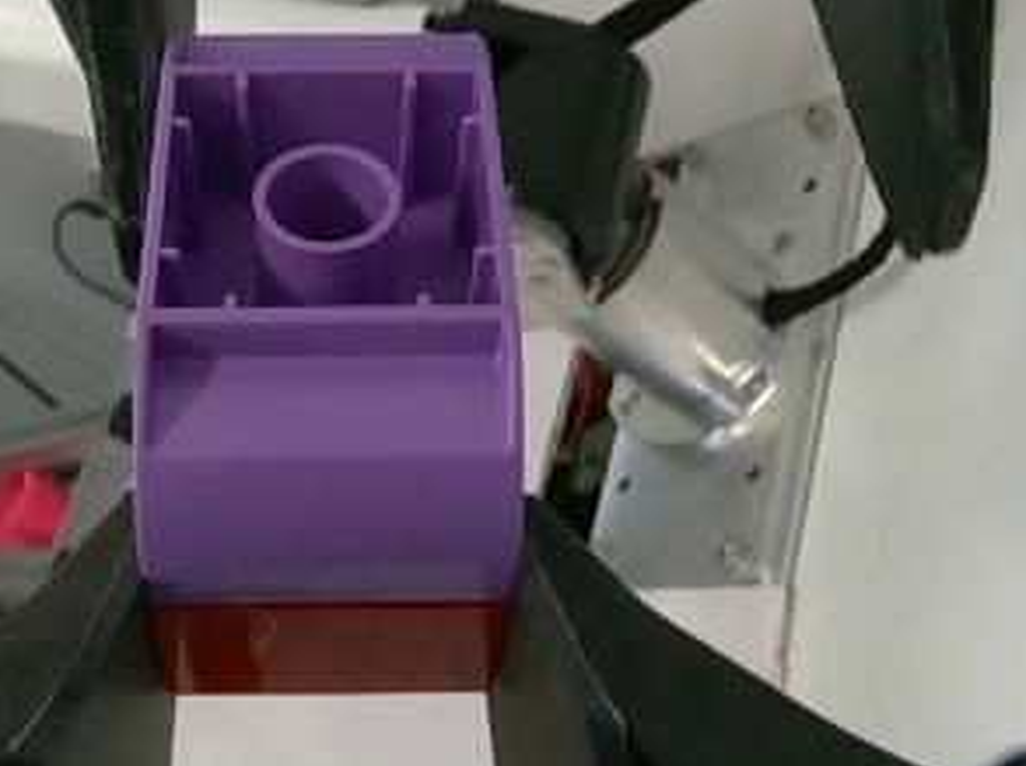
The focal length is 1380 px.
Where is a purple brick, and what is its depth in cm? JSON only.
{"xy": [327, 313], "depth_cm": 11.3}
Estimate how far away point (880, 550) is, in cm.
43.3
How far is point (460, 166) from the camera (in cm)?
13.0
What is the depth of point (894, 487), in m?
0.439
